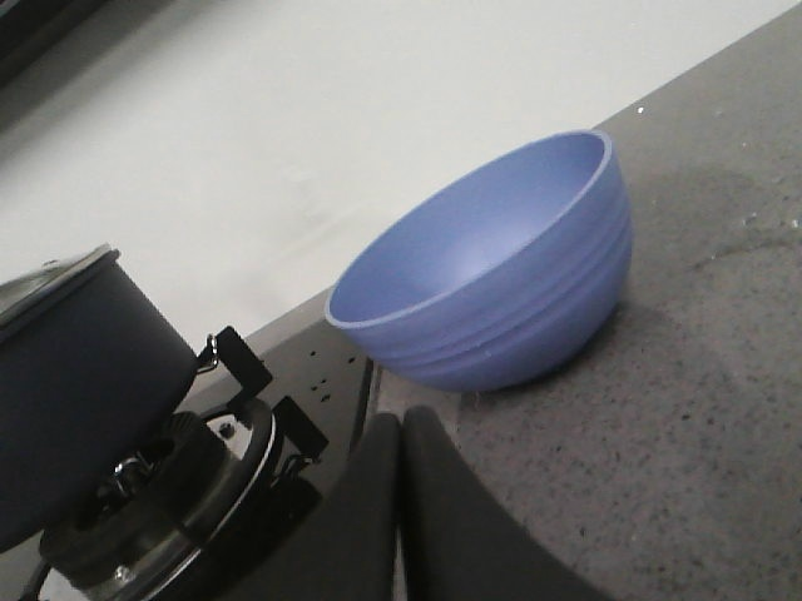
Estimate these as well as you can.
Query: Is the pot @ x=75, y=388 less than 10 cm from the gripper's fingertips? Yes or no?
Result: no
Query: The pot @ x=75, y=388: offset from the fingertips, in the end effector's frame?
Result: 15.2 cm left, 7.5 cm down and 15.7 cm forward
